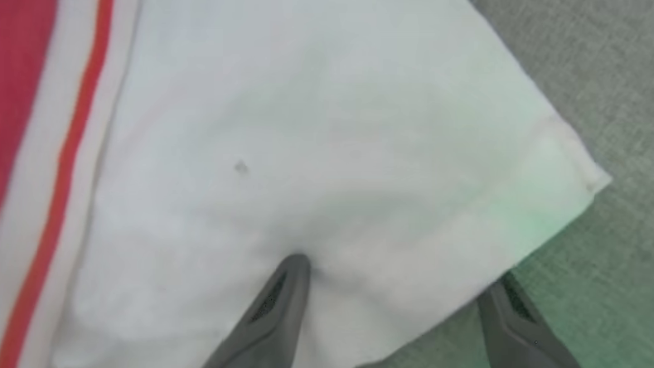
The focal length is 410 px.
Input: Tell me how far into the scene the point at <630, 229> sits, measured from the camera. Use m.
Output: 0.088 metres or so.
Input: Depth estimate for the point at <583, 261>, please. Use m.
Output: Somewhere near 0.088 metres.
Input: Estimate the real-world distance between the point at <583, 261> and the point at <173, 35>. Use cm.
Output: 11.1 centimetres or so.
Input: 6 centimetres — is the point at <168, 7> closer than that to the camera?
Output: No
